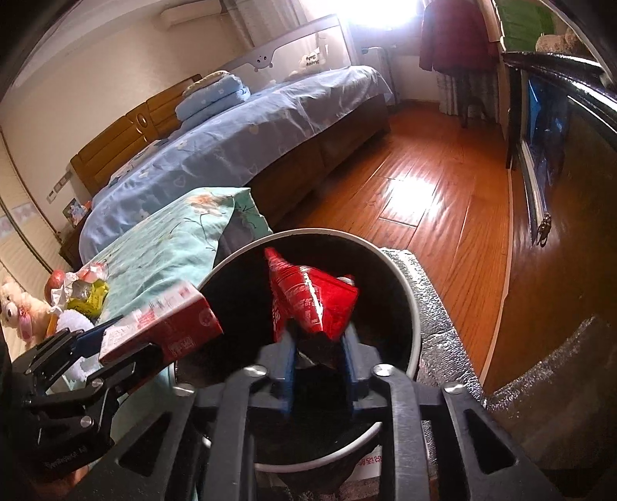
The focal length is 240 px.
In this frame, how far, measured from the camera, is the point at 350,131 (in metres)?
1.110

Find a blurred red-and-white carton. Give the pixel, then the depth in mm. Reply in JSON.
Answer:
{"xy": [170, 320], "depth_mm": 111}

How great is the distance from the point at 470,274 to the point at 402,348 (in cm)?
63.4

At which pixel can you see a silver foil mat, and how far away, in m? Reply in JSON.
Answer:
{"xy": [432, 308], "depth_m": 0.382}

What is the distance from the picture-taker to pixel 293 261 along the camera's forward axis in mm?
243

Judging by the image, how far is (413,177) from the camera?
3.338 ft

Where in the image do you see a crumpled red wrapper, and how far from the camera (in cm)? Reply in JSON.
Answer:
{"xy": [309, 297], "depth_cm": 11.2}

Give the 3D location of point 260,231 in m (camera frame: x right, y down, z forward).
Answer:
(-0.122, -0.075, 0.528)

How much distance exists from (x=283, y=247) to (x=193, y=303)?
0.431 ft

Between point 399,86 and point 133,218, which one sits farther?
point 399,86

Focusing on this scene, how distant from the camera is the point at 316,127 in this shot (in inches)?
35.40

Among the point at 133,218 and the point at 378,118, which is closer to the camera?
the point at 133,218

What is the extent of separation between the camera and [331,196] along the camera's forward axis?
1.076 meters

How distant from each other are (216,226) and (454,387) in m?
0.347

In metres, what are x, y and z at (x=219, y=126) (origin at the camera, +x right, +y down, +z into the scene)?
(-0.311, -0.455, 0.643)

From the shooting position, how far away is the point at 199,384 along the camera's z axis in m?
0.170

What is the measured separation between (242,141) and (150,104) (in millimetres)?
2248

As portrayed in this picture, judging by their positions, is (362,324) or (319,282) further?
(362,324)

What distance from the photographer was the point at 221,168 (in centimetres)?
65.5

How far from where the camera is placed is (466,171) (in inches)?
37.54
